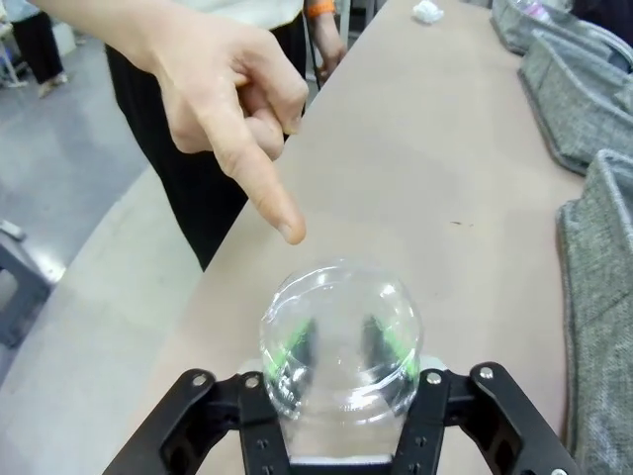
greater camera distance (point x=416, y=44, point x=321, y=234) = point x=416, y=44
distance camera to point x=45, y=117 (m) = 2.117
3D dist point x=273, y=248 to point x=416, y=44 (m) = 0.467
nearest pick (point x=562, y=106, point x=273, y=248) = point x=273, y=248
